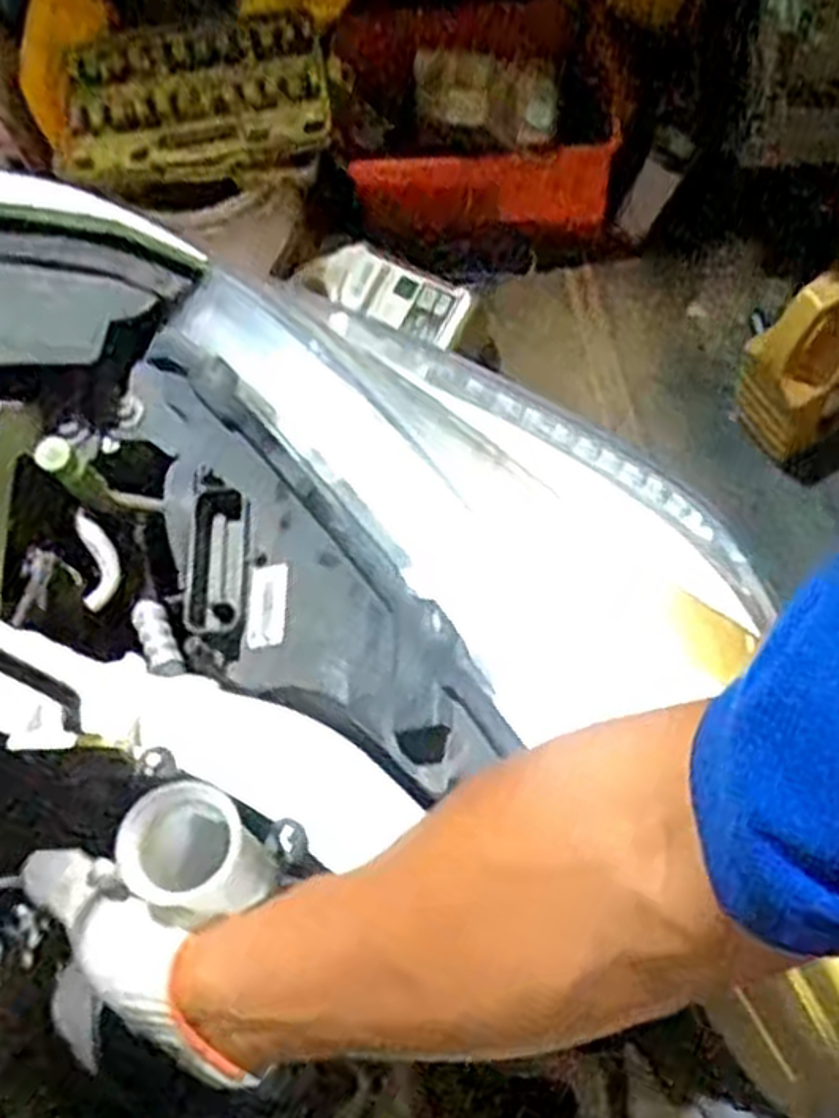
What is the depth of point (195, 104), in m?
1.351
